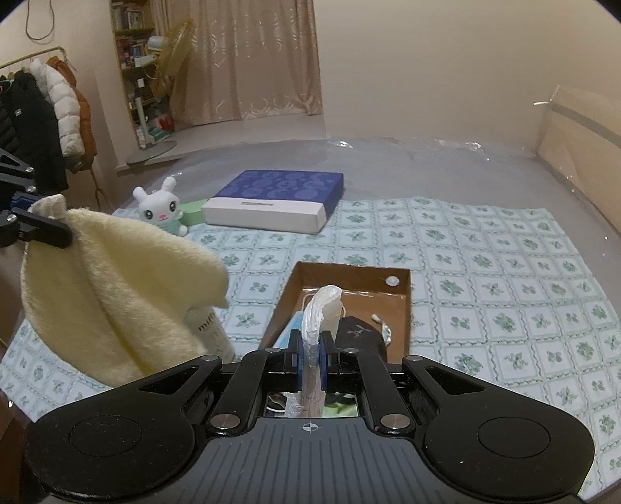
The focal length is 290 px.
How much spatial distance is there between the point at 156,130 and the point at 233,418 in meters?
2.496

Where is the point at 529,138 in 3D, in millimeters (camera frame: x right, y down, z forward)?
(1214, -719, 1146)

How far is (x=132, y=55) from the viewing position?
58.61 inches

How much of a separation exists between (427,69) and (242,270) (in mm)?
1268

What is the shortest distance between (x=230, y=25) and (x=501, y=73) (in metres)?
1.870

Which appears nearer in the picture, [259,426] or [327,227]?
[259,426]

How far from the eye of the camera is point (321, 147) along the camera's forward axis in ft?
4.132

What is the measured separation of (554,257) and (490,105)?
100.1 cm

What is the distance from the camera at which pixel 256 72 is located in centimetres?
181.0

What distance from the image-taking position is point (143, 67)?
1323mm

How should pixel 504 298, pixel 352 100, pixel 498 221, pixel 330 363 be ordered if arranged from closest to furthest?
pixel 330 363 → pixel 504 298 → pixel 498 221 → pixel 352 100

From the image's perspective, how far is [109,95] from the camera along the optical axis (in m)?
1.364

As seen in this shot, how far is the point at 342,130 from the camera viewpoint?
1359mm

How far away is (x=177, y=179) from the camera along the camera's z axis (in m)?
1.141

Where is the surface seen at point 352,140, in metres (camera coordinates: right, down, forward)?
(0.207, -0.624, 1.314)

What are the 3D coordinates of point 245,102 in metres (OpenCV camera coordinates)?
(-0.504, -1.295, 1.973)

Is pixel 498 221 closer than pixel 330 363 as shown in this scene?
No

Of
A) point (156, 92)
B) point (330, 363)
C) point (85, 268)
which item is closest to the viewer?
point (330, 363)

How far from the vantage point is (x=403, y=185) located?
895 millimetres

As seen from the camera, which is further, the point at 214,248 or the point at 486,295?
the point at 214,248

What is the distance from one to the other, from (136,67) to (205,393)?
210.8 cm

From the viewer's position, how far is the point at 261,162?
1.168 m

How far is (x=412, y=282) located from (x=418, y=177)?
0.547 metres
